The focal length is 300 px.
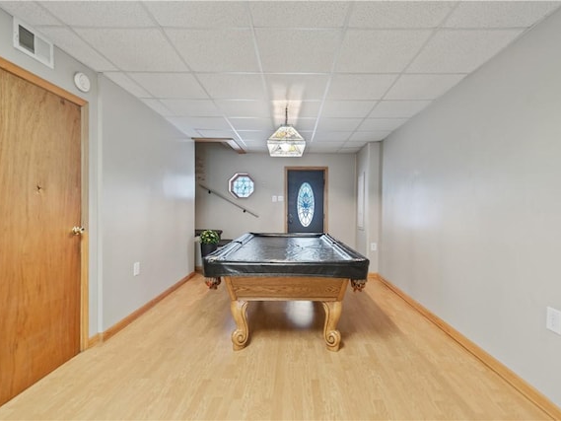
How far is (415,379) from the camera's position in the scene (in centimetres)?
193

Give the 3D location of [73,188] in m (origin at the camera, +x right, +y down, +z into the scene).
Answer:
(-1.55, -0.16, 2.24)

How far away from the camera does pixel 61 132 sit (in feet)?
6.97

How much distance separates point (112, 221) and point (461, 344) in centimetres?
313

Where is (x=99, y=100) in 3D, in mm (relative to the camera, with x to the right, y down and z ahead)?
(-1508, -919, 2488)

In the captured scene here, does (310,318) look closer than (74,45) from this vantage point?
No

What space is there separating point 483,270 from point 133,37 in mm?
2918

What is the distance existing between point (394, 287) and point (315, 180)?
274 cm

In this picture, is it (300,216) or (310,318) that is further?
(300,216)

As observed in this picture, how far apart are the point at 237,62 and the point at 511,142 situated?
196cm

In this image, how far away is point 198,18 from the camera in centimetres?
170

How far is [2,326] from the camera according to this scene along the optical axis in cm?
172

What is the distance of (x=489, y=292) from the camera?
2102mm

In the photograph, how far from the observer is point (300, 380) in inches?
75.8

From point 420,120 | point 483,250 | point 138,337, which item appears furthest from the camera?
point 420,120

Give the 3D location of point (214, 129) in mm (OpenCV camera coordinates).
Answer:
(-922, -1132, 4155)

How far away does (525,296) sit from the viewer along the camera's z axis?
1.78m

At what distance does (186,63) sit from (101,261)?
1.73 meters

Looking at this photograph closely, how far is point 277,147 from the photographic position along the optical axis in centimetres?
307

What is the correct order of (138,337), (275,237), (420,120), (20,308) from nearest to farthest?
(20,308) → (138,337) → (420,120) → (275,237)

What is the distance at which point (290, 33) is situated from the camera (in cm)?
181

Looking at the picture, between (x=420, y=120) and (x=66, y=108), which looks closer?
(x=66, y=108)

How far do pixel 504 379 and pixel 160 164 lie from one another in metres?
3.75
